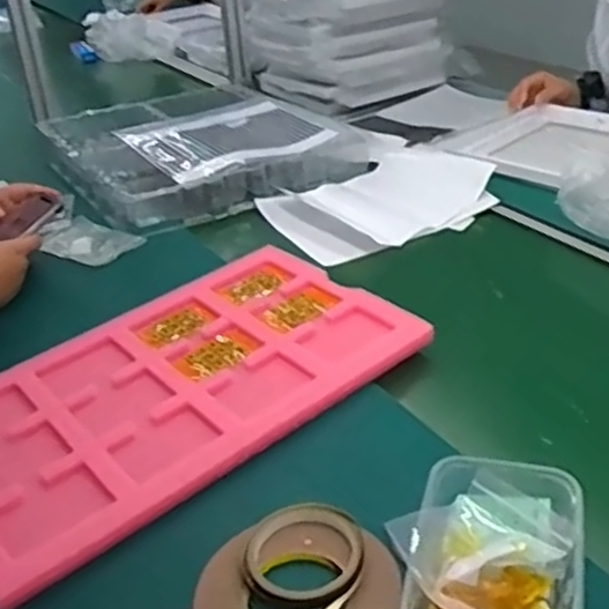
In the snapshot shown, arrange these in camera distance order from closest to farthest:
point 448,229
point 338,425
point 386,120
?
point 338,425 → point 448,229 → point 386,120

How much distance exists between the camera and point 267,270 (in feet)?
3.400

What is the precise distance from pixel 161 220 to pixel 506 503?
31.13 inches

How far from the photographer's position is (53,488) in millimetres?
747

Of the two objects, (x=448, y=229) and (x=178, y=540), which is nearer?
(x=178, y=540)

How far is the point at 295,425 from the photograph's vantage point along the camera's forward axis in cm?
77.8

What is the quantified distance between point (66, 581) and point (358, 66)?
4.104 ft

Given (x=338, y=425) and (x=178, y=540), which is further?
(x=338, y=425)

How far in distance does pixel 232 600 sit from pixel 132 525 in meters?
0.130

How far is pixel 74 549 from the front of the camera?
670mm

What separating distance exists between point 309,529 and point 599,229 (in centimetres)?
59.1

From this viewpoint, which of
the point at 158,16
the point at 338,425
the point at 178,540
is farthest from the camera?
the point at 158,16

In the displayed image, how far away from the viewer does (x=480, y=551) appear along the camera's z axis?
0.596 m

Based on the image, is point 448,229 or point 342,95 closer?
point 448,229

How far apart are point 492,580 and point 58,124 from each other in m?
1.471

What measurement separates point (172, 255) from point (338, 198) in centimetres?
29.4

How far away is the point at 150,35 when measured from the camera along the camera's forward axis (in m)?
2.632

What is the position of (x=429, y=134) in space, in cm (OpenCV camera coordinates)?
(23.5, -32.0, 148.3)

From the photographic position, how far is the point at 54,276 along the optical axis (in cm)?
114.6

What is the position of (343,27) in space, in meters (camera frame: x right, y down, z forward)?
(0.079, -0.558, 1.572)

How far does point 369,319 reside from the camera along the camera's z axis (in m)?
0.908

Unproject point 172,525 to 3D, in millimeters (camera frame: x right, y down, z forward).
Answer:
(-117, 195, 714)

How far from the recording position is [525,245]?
1.111m
